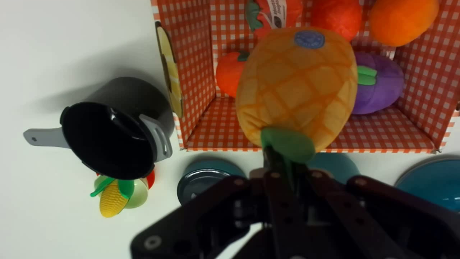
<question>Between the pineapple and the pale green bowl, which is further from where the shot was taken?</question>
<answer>the pale green bowl</answer>
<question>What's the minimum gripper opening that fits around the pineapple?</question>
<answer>7.3cm</answer>
